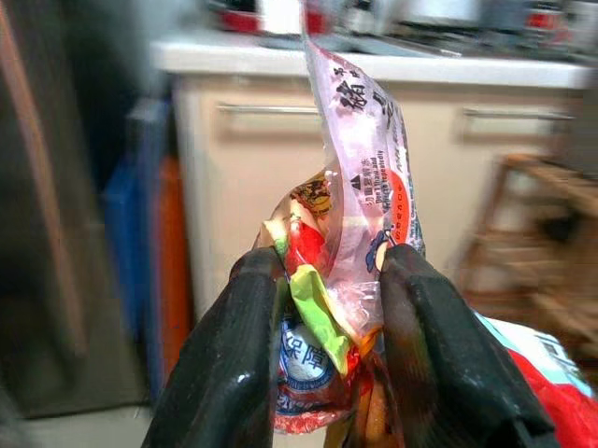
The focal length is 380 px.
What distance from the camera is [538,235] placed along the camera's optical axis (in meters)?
0.853

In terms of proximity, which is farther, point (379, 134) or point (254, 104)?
point (254, 104)

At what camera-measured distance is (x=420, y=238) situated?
10.2cm

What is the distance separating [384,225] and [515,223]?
89.2 cm

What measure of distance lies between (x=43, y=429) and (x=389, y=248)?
103.0cm

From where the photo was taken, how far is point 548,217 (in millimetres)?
833

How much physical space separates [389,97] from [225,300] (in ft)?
0.238

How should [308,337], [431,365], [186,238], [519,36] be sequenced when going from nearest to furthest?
[431,365] → [308,337] → [186,238] → [519,36]

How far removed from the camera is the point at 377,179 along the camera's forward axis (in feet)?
0.308

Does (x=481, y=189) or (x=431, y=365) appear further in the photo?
(x=481, y=189)

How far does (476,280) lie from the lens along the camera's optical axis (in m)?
0.885

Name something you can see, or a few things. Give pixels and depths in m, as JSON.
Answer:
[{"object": "crinkled food packet", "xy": [350, 233], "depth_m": 0.090}]

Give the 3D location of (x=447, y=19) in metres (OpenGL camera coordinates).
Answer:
(0.350, 0.504, -0.914)

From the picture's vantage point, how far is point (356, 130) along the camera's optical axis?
95 millimetres

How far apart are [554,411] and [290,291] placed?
64 mm

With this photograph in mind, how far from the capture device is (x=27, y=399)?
851 mm

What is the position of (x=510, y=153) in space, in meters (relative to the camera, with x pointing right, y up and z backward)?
(0.428, 0.148, -0.776)

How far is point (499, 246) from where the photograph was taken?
813 mm
